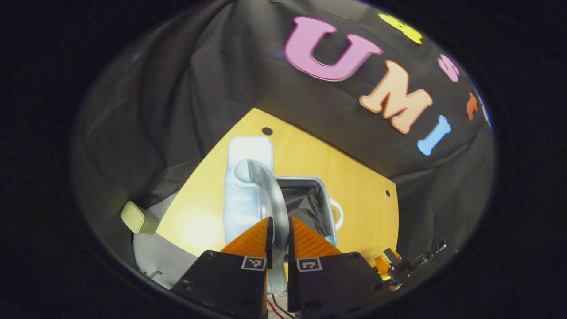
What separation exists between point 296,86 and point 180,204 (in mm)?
635

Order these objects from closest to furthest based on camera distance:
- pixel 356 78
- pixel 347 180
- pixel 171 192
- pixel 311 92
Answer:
1. pixel 356 78
2. pixel 311 92
3. pixel 347 180
4. pixel 171 192

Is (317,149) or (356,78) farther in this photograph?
(317,149)

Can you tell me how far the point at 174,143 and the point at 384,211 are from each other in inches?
51.31

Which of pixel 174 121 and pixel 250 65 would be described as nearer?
pixel 250 65

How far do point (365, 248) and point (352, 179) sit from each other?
15.64 inches

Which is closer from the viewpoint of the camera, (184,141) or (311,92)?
(311,92)

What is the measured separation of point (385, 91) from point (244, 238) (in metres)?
0.638

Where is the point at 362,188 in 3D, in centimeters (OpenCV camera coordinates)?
(40.6, 14.9, 64.1)

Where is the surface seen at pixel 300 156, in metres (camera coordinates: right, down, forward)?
(0.073, -0.032, 0.617)

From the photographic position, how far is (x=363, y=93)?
0.428 m

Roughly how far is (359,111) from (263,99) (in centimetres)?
44.8

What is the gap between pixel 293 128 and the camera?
2.362ft

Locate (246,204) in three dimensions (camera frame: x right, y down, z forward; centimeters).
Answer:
(-5.8, 7.5, 20.8)

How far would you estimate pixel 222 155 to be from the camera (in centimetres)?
47.3

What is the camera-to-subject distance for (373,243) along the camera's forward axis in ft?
1.510

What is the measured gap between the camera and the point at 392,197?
70.2cm

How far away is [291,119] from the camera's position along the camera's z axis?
678 millimetres

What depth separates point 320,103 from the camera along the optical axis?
53.9 cm

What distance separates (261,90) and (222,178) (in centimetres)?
47.0

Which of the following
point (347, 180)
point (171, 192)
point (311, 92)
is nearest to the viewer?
point (311, 92)

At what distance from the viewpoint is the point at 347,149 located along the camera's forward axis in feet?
2.342

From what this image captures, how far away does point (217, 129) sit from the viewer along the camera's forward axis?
0.840 m
